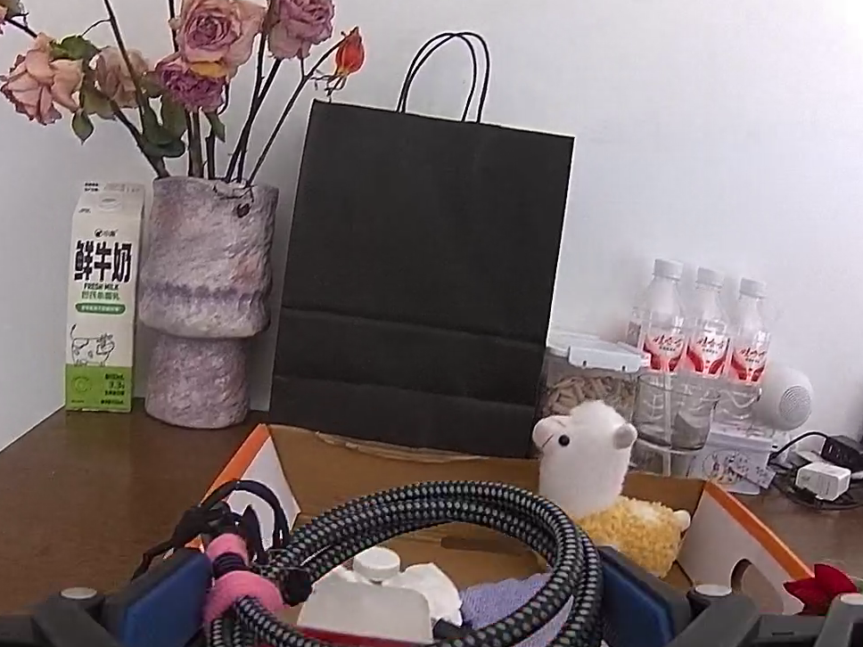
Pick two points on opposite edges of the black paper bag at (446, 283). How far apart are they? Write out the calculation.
True size ≈ 25.0 cm
Endpoints: (287, 261), (551, 298)
Apparent size = sqrt((551 - 287)^2 + (298 - 261)^2) = 267 px
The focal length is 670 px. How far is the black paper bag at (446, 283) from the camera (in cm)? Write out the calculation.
Depth = focal length * true size / apparent size = 670 * 25.0 / 267 = 62.7 cm
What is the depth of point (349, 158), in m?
0.59
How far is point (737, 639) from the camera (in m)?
0.08
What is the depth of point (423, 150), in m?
0.59
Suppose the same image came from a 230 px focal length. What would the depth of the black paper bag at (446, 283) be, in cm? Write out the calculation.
Depth = focal length * true size / apparent size = 230 * 25.0 / 267 = 21.5 cm
